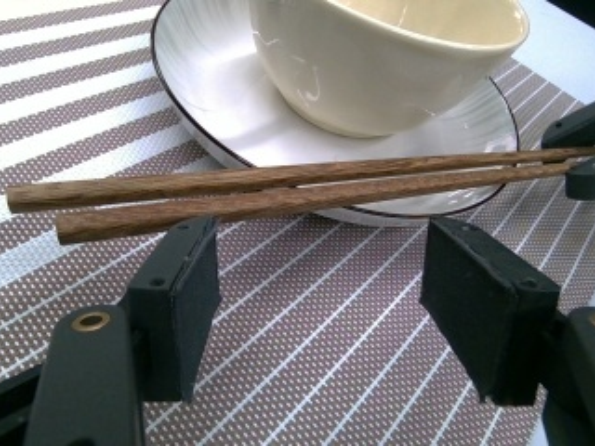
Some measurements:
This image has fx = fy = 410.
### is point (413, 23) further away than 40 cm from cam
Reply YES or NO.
NO

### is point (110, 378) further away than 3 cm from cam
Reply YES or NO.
YES

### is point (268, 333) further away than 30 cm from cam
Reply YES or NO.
NO

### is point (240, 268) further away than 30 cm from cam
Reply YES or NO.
NO

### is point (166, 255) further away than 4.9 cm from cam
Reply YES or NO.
YES

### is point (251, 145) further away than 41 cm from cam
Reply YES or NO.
NO

